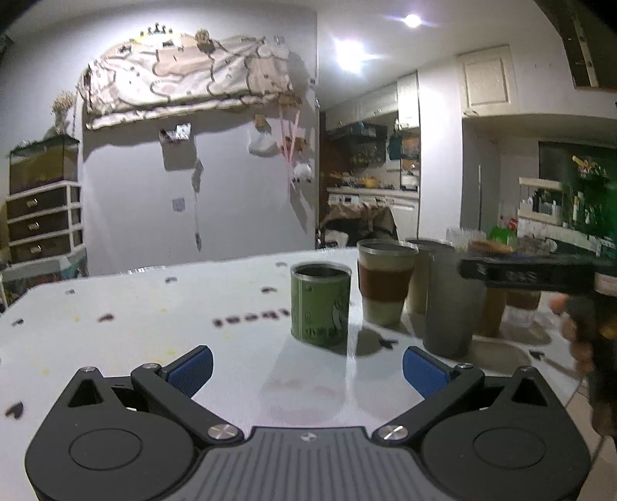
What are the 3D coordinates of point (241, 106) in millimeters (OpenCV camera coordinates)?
(-288, -757, 1058)

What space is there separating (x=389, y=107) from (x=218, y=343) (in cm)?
261.9

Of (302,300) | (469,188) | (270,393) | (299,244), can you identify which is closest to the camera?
(270,393)

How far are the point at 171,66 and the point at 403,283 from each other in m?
1.28

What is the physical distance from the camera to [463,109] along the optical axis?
1.41m

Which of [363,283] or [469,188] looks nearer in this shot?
[363,283]

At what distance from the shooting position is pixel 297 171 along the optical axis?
1252mm

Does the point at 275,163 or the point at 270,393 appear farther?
the point at 275,163

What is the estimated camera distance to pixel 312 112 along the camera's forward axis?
120.8 centimetres

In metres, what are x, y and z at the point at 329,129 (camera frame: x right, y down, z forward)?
(0.282, -1.889, 3.231)

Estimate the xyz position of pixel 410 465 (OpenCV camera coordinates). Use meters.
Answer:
(0.022, 0.039, 0.049)

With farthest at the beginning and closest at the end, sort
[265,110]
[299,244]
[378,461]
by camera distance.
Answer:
[299,244], [265,110], [378,461]

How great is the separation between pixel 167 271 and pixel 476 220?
6.361 ft

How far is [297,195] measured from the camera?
4.293ft

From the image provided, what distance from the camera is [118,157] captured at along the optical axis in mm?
940

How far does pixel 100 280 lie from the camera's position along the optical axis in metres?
0.53

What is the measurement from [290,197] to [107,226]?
0.85m

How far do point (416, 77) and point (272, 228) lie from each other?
175.1cm

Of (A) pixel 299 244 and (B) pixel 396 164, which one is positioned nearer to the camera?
(A) pixel 299 244

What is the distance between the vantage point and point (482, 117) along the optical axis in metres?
1.32

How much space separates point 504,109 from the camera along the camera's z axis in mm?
1142

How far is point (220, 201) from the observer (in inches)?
46.71

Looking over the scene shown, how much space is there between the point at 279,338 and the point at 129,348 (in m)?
0.19
